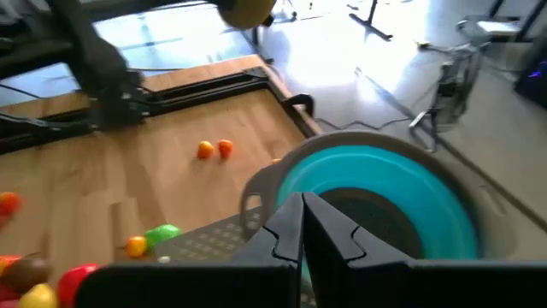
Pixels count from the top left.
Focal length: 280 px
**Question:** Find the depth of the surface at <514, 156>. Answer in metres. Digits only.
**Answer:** 1.81

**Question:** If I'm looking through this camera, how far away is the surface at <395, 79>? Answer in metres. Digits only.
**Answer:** 2.41

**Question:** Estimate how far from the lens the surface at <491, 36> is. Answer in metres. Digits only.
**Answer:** 2.75

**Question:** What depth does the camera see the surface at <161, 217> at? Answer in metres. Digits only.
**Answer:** 0.48

